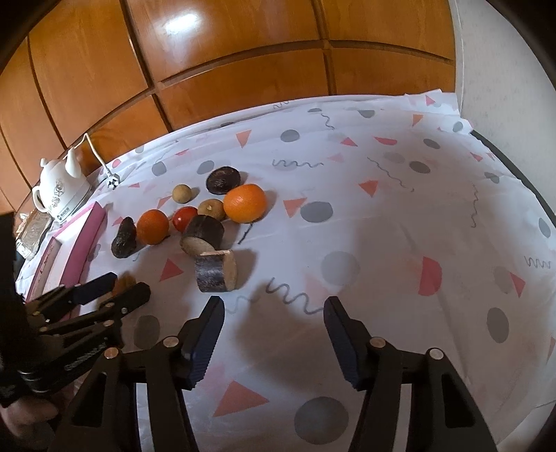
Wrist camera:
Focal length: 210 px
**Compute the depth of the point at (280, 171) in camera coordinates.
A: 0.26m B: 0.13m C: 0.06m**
A

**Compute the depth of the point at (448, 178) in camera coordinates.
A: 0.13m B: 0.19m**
B

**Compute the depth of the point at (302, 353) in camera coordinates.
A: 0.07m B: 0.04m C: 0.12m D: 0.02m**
C

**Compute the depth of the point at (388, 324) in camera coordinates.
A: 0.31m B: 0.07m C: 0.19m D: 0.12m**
D

